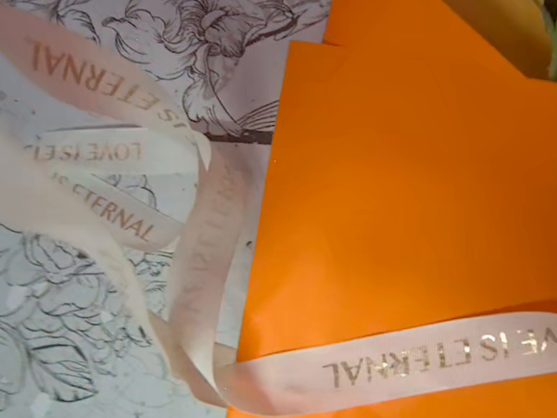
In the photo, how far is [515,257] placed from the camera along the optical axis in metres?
0.206

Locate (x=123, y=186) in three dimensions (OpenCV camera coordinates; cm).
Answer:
(-8.0, -1.3, 32.6)

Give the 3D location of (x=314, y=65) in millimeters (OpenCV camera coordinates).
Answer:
(17, -59, 236)

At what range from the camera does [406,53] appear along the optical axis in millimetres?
226

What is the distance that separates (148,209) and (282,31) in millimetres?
119

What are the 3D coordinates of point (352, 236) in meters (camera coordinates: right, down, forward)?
(0.033, 0.011, 0.230)

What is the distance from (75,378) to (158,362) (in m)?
0.045

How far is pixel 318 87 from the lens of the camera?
23.5 cm

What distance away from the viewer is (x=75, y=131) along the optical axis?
0.344 m

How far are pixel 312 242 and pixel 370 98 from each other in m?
0.064

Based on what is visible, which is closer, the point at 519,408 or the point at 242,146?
the point at 519,408

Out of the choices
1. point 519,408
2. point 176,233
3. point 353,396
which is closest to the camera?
point 519,408

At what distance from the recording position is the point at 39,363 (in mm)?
319

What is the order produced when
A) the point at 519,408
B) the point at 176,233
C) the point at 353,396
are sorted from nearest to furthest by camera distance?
1. the point at 519,408
2. the point at 353,396
3. the point at 176,233

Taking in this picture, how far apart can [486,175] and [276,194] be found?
3.58 inches

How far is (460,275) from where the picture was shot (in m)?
0.215

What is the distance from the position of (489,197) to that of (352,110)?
0.227ft

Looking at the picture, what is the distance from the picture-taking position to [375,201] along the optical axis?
228mm

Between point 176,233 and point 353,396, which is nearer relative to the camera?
point 353,396

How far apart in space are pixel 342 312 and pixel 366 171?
0.058 m

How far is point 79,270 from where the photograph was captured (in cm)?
32.3

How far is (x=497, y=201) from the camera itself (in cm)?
21.1

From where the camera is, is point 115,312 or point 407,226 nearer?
point 407,226
